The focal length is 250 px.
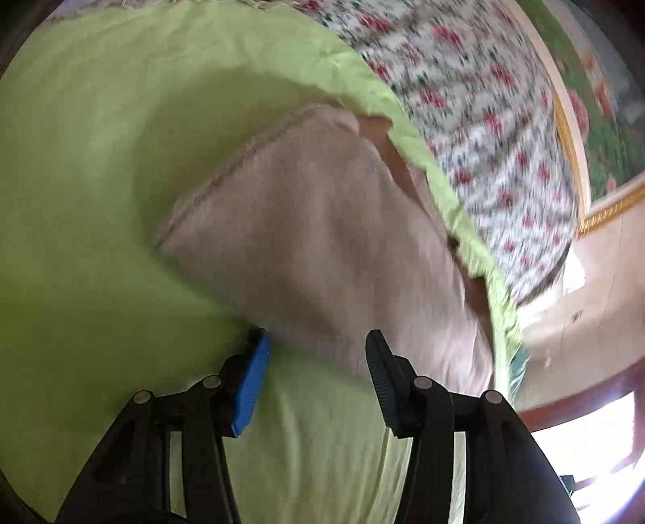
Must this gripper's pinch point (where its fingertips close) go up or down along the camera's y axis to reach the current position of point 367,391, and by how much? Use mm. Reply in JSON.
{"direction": "down", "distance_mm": 52}

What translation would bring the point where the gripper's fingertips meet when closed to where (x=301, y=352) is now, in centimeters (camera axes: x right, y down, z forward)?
(-1.0, 1.0, 0.1)

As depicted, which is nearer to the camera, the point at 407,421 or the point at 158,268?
the point at 407,421

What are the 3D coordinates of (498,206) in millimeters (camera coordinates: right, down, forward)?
(402, -145, 444)

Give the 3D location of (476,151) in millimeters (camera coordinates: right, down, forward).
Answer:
(294, -224, 363)

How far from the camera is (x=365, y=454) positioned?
145mm

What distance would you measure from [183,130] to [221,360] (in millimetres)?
134

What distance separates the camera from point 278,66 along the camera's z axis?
0.193m

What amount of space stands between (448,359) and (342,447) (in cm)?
14.0

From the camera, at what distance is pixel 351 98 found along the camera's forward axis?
26.7 centimetres

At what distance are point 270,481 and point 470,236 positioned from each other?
54.4 cm

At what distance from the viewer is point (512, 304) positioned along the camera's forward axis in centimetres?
66.5

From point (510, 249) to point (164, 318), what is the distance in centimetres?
73.3

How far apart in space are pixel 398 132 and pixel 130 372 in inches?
16.17

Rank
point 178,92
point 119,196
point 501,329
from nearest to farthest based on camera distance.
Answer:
point 119,196 → point 178,92 → point 501,329

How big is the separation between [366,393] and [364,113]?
1.045 ft

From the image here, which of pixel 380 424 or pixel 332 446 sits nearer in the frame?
pixel 332 446

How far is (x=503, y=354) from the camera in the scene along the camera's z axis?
0.612 metres

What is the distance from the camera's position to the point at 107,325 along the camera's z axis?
7.3 cm

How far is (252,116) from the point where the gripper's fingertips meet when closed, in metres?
0.169

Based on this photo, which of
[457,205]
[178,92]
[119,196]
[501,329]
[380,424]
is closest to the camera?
[119,196]

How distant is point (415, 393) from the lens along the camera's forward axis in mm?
73

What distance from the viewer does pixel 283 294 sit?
11.7 cm

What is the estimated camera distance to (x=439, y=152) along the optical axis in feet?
1.269

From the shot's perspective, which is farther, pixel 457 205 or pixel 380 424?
pixel 457 205

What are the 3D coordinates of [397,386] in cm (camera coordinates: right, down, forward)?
(2.7, 4.1, 7.9)

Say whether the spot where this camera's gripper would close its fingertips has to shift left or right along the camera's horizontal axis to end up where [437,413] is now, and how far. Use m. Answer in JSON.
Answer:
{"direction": "right", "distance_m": 0.036}
